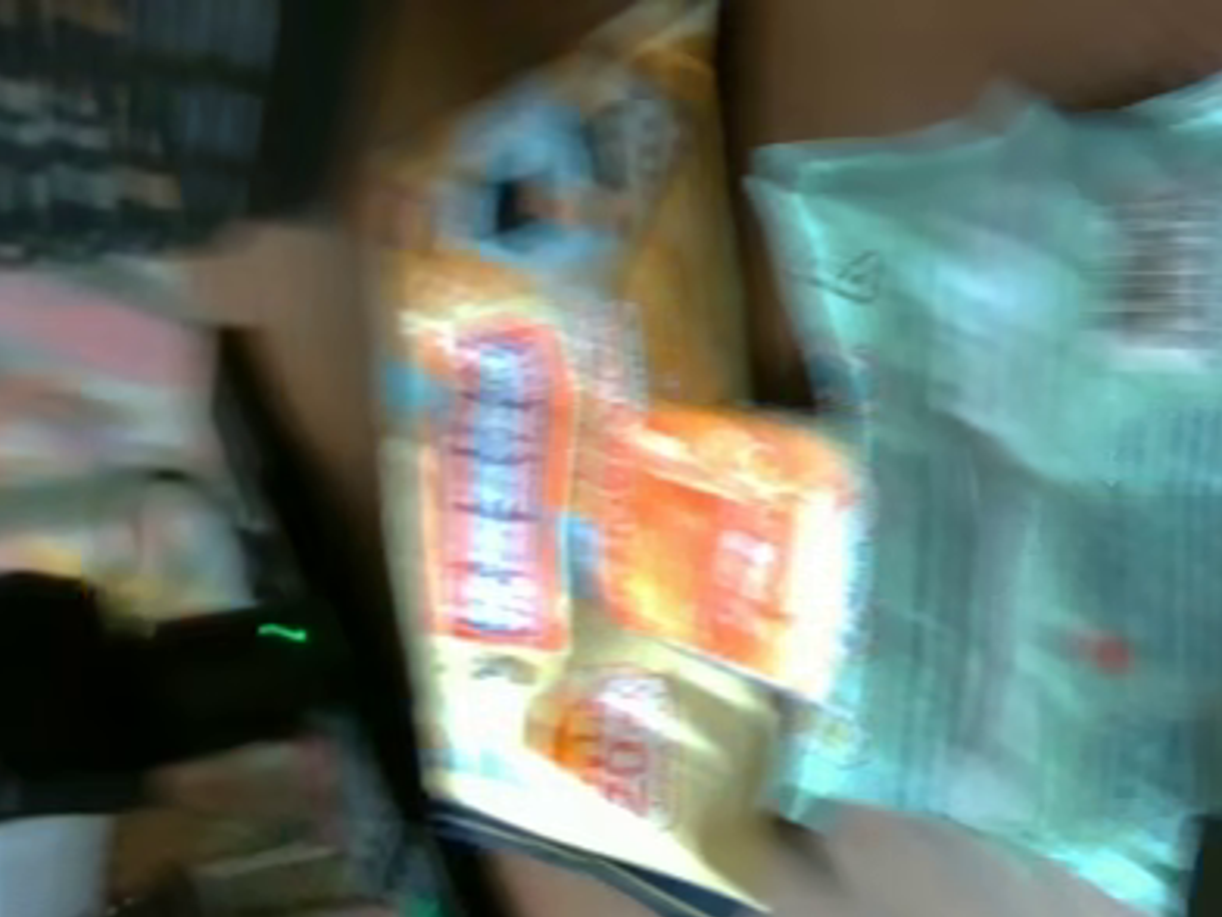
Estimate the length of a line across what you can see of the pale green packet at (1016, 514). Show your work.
Physical span: about 11.7 cm
Edges: (969, 824), (1077, 118)
Span in pixels = sqrt((1077 - 969)^2 + (824 - 118)^2) = 714 px
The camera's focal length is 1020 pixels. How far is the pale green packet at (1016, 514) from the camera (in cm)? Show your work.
Depth = focal length * physical span / span in pixels = 1020 * 11.7 / 714 = 16.7 cm
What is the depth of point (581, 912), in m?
0.34
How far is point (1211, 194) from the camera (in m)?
0.15
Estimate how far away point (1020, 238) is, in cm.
16.1
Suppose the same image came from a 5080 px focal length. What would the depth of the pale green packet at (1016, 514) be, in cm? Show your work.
Depth = focal length * physical span / span in pixels = 5080 * 11.7 / 714 = 83.2 cm
